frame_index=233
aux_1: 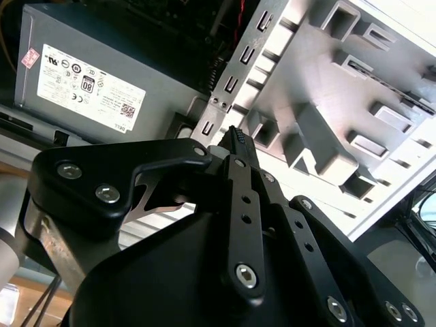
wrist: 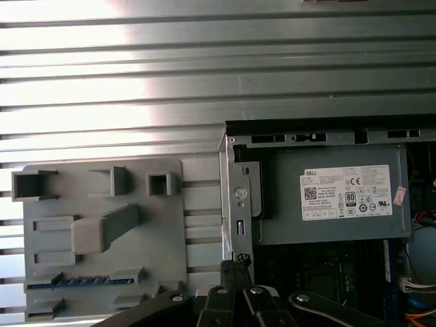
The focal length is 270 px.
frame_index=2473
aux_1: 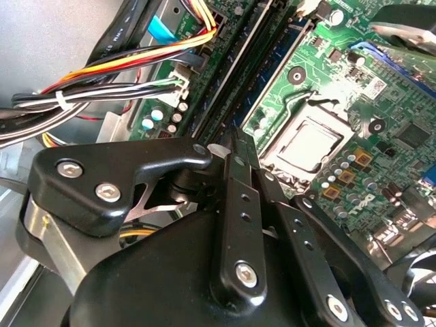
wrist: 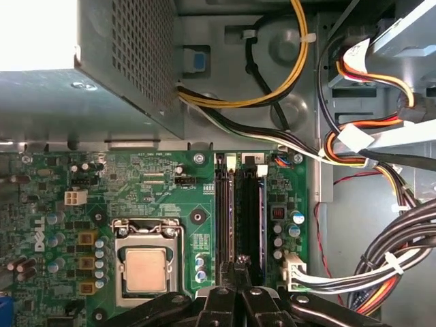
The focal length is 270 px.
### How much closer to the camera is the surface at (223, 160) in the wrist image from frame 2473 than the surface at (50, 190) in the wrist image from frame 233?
0.179 m

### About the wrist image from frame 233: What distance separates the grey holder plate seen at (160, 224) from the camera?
approx. 0.371 m

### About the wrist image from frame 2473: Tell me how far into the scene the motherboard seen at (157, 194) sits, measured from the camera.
approx. 0.201 m

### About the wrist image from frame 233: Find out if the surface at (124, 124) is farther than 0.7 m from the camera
no

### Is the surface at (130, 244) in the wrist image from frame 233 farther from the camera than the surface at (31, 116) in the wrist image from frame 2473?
yes

